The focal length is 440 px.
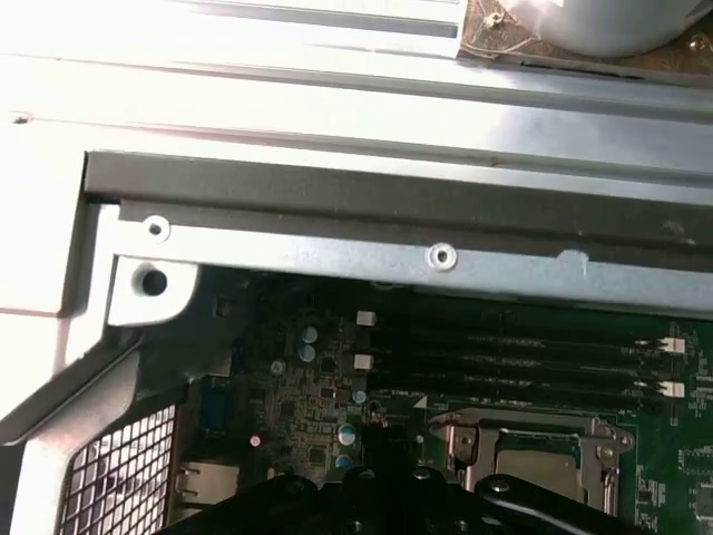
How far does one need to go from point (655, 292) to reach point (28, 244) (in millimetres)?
110

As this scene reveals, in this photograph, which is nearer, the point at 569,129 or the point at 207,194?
the point at 207,194

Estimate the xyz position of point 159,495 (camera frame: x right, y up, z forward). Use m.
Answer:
(-0.077, -0.088, 0.173)

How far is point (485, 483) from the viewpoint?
0.354 feet

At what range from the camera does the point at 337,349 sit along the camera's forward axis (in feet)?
0.73

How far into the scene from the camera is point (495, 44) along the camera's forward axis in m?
0.26

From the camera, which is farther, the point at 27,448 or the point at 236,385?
the point at 236,385

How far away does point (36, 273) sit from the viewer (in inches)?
2.99

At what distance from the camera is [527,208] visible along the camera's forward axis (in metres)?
0.08

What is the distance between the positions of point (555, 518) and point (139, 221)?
103 millimetres

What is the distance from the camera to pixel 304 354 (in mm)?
214

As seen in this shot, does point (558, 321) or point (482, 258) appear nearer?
point (482, 258)

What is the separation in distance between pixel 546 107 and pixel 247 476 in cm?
26.1

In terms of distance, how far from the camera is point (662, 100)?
26.3cm

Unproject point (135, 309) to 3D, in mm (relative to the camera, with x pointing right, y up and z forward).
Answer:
(-39, -7, 78)

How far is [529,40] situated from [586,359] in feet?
0.60

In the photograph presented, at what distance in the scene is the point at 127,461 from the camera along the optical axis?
14.5cm

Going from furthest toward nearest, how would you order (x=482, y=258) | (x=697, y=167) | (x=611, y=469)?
(x=697, y=167) → (x=611, y=469) → (x=482, y=258)

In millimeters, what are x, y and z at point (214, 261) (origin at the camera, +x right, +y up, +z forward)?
(-24, 2, 77)

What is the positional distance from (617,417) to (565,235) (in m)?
0.19

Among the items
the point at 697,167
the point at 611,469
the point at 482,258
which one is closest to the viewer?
the point at 482,258

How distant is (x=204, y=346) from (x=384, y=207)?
0.297ft

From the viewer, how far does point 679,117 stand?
262 millimetres
